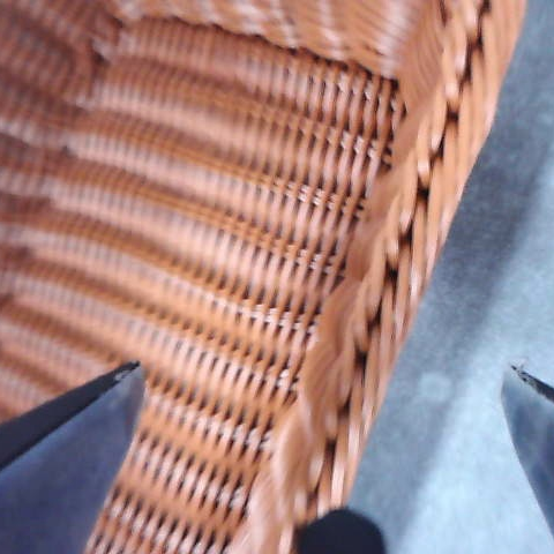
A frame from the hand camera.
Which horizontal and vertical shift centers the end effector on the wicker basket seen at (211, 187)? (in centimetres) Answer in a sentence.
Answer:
Getting the TCP in line with the wicker basket seen at (211, 187) takes 4.8 cm left and 3.1 cm up.
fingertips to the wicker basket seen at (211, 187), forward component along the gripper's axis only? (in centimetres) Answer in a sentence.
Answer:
In the gripper's forward direction, the gap from the tips to the wicker basket seen at (211, 187) measures 8.8 cm.
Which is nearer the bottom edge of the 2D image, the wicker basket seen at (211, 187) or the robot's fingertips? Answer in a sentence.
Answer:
The robot's fingertips are nearer the bottom of the 2D image than the wicker basket seen at (211, 187).
